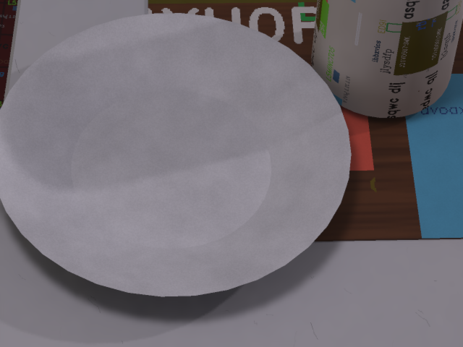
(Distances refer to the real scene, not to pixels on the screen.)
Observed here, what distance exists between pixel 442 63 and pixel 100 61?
17.3 centimetres

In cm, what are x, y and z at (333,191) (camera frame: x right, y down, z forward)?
(4.9, 0.9, 82.3)

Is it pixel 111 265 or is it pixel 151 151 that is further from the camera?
pixel 151 151

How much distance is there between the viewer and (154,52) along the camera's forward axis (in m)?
0.88

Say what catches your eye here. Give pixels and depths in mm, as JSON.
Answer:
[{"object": "plate", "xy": [171, 155], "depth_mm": 853}]

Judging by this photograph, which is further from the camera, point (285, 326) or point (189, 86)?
point (189, 86)

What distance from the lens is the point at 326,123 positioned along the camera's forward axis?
851 millimetres

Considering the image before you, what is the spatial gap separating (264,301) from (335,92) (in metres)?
0.12

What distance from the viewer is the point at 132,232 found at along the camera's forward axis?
82.4 centimetres

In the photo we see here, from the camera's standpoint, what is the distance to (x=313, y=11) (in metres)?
0.92

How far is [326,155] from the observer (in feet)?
2.76

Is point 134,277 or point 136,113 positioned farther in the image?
point 136,113

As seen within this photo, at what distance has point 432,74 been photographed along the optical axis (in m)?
0.85

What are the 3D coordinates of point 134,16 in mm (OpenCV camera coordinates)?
(-50, -81, 886)

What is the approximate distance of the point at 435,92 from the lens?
34.23 inches

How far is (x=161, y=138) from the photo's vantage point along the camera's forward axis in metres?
0.86

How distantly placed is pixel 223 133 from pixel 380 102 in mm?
80

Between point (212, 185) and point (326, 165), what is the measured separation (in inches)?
2.24
